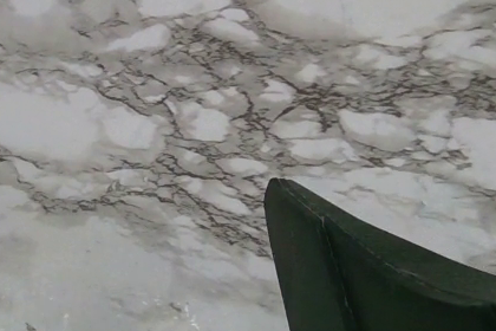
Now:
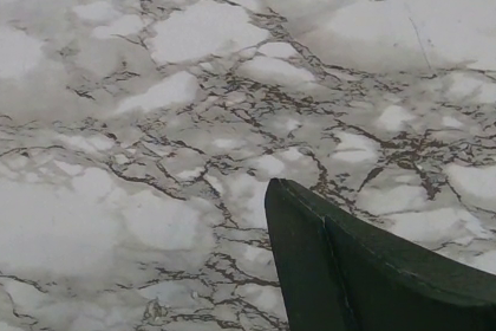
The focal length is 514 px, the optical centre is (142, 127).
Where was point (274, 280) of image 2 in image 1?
[203, 176]
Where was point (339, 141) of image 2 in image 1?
[267, 85]
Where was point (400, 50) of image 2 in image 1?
[327, 24]
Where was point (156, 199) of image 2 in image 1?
[127, 113]
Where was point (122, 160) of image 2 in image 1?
[106, 84]
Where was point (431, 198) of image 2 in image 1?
[324, 131]
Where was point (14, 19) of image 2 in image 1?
out of view
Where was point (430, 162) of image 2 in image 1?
[329, 106]
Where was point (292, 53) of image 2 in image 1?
[245, 18]
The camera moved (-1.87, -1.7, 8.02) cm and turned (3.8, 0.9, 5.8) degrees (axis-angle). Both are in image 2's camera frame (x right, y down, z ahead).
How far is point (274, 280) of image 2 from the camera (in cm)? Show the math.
In image 1: (203, 176)
Lens distortion: small
Without the rotation = (203, 176) rotated by (-3.8, -0.9, -5.8) degrees = (202, 204)
Parallax in y = 204 − 280 = -76 px
Pixels from centre = 204 − 127 = 77 px
Depth = (focal length × move down − pixels from centre × move ahead) / parallax = (514 × (-1.7) − 77 × 8.02) / (-76) = (-873.8 − 617.54) / (-76) = -1491.34 / (-76) = 19.6 cm
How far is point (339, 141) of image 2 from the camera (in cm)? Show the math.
In image 1: (267, 85)
Lens distortion: small
Without the rotation = (267, 85) rotated by (-3.8, -0.9, -5.8) degrees = (255, 107)
Parallax in x = 255 − 339 = -84 px
Pixels from centre = 255 − 142 = 113 px
Depth = (focal length × move right − pixels from centre × move ahead) / parallax = (514 × (-1.87) − 113 × 8.02) / (-84) = (-961.18 − 906.26) / (-84) = -1867.44 / (-84) = 22.2 cm
